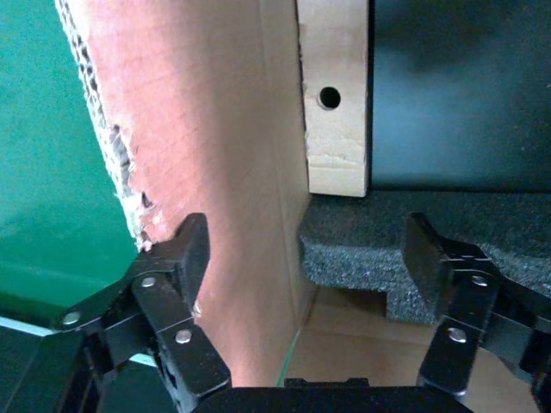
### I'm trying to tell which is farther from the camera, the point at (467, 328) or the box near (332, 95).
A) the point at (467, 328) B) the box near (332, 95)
B

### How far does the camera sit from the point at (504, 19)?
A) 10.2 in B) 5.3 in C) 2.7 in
A

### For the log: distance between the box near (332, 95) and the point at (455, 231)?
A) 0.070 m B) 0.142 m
B

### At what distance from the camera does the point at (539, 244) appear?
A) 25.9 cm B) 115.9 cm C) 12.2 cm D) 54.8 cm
A

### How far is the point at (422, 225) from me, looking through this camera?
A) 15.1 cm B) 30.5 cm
A

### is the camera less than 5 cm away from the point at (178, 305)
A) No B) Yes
A

